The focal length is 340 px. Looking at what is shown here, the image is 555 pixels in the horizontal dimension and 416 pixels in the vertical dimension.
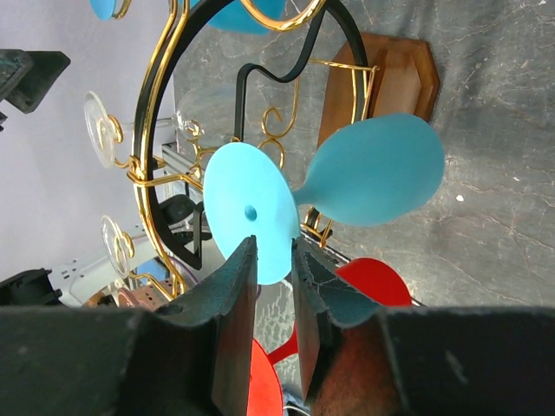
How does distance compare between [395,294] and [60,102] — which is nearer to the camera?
[395,294]

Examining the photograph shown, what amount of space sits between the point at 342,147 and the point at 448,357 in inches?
7.38

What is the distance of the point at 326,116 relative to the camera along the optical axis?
1.451 feet

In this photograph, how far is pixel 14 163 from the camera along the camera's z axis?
66.4 cm

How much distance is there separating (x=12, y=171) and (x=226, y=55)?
19.20 inches

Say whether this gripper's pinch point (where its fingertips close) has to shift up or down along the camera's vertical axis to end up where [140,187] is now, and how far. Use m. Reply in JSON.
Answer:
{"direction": "up", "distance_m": 0.031}

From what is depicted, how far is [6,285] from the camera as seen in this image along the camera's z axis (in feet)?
1.64

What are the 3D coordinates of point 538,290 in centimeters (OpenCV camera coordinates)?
(25.4, 7.9, 32.5)

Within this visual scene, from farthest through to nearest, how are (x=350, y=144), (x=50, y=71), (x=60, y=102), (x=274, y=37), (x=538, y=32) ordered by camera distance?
(x=60, y=102) → (x=274, y=37) → (x=50, y=71) → (x=538, y=32) → (x=350, y=144)

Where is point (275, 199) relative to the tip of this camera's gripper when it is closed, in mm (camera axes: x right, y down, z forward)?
(1, -21, 8)

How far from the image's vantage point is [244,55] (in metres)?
0.55

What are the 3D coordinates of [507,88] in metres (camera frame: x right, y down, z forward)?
(0.206, -0.107, 0.299)

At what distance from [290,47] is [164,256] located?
35.1 centimetres

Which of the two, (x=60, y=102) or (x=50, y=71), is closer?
(x=50, y=71)

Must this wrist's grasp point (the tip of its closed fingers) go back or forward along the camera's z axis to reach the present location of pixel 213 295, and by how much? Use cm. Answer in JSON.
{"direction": "back", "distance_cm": 6.5}

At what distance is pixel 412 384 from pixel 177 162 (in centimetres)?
86.1

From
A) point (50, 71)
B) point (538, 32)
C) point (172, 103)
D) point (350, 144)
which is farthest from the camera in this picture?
point (172, 103)

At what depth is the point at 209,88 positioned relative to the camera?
0.64 meters

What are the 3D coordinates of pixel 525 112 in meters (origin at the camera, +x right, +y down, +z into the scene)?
(0.218, -0.085, 0.294)

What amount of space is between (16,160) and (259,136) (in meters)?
0.50

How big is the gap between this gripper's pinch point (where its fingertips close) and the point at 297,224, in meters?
0.01

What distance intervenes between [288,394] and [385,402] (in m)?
0.77

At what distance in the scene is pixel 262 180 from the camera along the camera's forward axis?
161mm

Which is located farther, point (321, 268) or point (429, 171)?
point (429, 171)

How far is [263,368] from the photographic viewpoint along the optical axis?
0.666 feet

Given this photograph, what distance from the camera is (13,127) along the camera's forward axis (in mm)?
640

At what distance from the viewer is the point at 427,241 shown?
1.306 feet
